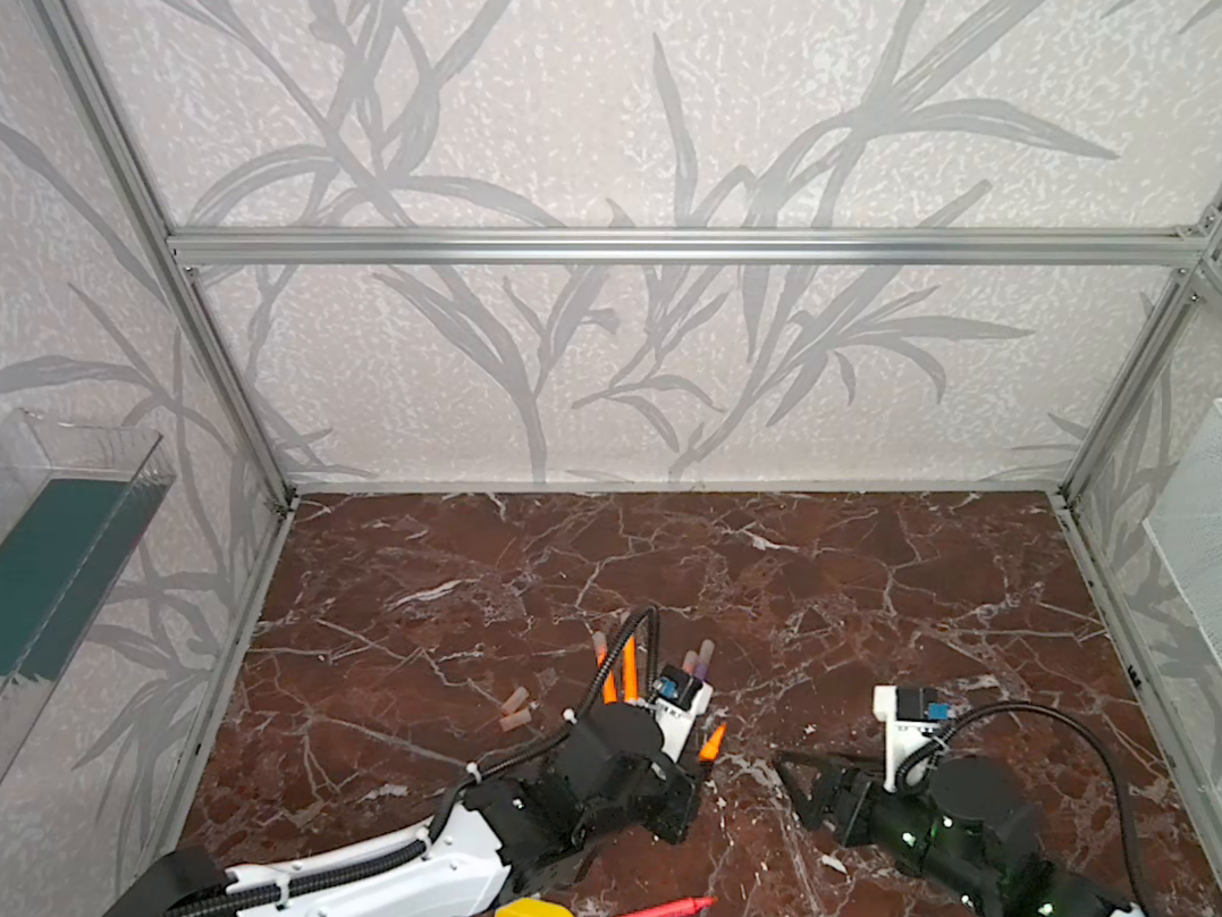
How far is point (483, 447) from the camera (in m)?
1.225
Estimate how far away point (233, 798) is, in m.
0.936
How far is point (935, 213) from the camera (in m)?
0.967
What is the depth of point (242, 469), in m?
1.187
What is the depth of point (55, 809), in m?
0.814
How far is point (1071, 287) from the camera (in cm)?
104.2
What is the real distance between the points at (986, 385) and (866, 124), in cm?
42.1
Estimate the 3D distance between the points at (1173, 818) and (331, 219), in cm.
116.1
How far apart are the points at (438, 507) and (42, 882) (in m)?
0.634
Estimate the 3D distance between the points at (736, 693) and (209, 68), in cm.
87.4
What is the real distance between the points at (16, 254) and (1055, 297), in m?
1.129
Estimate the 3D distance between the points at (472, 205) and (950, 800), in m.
0.792
